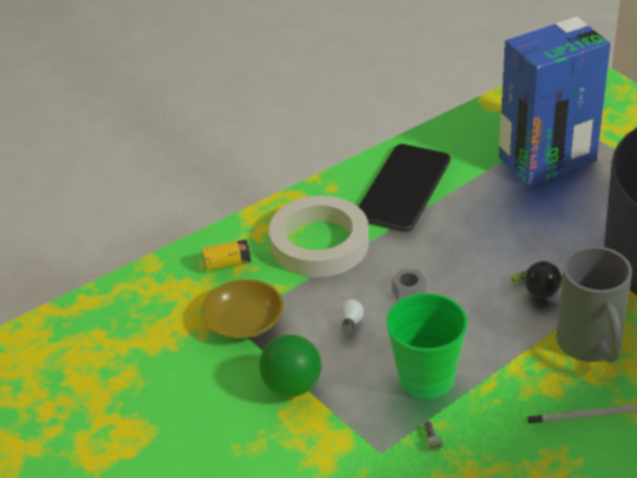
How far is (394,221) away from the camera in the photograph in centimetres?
144.2

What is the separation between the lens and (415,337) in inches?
50.12

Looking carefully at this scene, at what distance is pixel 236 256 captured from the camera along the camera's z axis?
1.396 m

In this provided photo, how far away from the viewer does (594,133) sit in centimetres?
148.6

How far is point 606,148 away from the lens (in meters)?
1.536

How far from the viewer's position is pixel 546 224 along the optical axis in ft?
4.716

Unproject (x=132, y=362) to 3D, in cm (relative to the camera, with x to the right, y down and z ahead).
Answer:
(-19.0, 12.6, 131.1)

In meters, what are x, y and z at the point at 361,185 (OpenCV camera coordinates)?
(0.050, -0.064, 1.508)

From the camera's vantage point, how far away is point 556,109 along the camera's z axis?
143.1cm

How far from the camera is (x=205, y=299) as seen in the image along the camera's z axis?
1346mm

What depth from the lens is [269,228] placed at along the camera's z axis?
55.89 inches

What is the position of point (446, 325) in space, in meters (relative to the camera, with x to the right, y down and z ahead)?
(0.126, 0.085, 1.257)
